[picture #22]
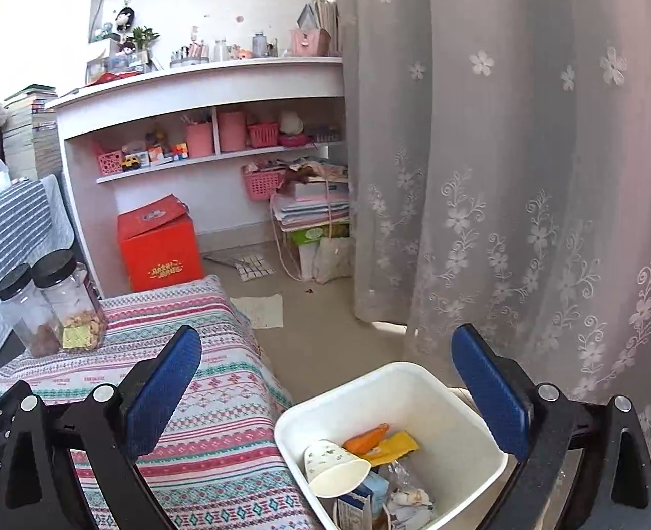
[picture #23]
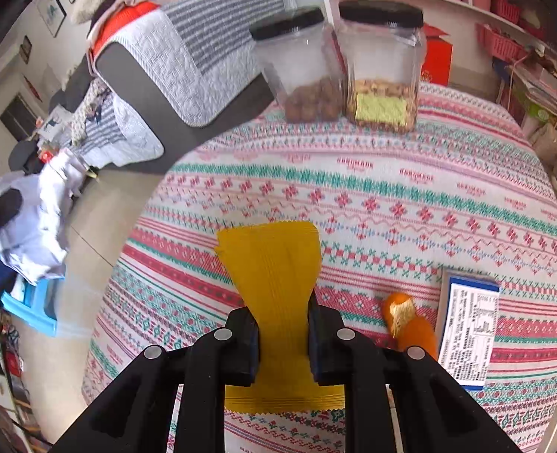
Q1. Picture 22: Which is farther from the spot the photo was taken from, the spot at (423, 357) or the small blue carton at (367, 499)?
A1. spot at (423, 357)

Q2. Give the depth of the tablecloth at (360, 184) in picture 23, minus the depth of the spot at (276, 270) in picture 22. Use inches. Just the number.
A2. -36.8

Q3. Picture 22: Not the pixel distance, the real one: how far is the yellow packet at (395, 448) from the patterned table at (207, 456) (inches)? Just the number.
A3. 11.1

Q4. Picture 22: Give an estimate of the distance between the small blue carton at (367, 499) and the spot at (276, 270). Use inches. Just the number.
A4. 36.3

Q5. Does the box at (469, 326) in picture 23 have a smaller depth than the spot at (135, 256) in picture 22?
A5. yes

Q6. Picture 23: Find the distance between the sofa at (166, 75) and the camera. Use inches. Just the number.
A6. 13.8

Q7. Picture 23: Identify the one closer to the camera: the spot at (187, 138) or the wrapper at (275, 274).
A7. wrapper at (275, 274)

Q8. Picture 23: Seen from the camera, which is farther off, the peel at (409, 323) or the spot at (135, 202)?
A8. spot at (135, 202)

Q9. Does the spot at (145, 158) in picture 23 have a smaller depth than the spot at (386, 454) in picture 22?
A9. no

